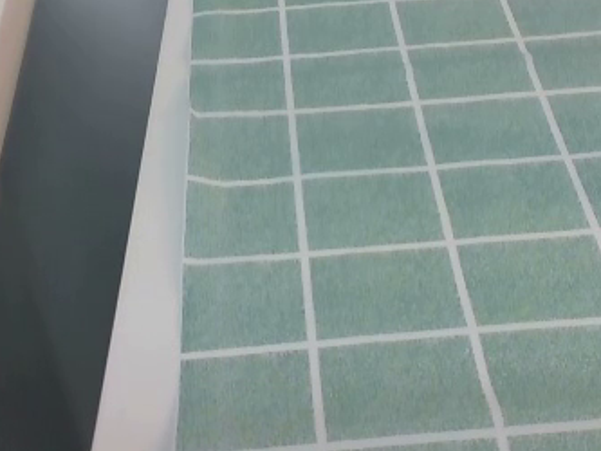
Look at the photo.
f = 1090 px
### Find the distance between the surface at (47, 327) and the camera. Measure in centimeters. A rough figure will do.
roughly 75 cm

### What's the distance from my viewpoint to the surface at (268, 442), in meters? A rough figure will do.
roughly 0.31 m

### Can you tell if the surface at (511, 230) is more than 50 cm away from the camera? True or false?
false

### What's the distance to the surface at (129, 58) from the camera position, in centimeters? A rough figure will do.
roughly 64 cm

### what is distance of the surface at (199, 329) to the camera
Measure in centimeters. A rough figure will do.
roughly 35 cm

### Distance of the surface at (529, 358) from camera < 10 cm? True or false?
false

